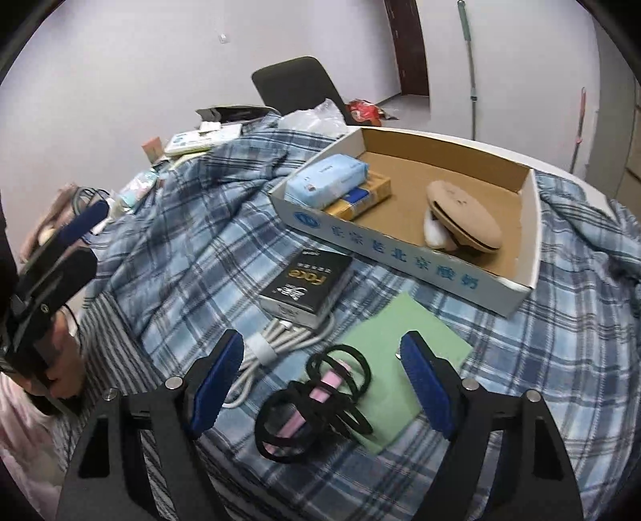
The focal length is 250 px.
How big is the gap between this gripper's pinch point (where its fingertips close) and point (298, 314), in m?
0.03

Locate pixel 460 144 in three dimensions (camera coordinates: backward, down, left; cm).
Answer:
(-23.3, -14.8, -17.0)

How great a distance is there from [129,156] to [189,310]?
4.882ft

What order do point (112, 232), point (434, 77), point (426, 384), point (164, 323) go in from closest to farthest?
point (426, 384) → point (164, 323) → point (112, 232) → point (434, 77)

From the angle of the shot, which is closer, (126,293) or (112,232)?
(126,293)

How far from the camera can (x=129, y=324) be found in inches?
8.35

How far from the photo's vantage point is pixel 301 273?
0.18m

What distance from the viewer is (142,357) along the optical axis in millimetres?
164

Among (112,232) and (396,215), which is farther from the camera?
(112,232)

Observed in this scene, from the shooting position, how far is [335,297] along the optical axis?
17.8cm

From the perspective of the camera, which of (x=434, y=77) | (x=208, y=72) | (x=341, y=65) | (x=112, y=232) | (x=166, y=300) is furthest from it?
(x=341, y=65)

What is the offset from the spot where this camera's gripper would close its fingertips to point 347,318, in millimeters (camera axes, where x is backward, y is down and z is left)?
(-47, 0, -19)

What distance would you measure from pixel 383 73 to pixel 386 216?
12.296 feet

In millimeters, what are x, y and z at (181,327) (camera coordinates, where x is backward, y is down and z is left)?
(-205, 57, 132)

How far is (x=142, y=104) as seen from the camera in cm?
94.0

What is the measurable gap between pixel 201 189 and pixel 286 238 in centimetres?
19.5

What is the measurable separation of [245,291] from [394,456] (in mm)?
181

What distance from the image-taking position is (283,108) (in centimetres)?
87.5

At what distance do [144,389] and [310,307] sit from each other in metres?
0.14

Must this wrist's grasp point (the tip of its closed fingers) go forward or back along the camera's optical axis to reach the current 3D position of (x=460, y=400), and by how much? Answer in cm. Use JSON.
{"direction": "back", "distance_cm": 6.8}

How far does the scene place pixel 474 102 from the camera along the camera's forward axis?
0.84 m

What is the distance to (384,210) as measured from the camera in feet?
0.80

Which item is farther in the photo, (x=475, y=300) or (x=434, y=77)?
(x=434, y=77)

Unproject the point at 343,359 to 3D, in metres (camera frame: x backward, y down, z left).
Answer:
(-0.153, 0.060, -0.016)

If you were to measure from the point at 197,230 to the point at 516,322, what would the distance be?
13.51 inches

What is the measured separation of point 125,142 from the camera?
971 mm

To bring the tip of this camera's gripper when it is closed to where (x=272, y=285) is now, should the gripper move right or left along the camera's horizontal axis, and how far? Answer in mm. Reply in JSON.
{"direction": "left", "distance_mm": 35}
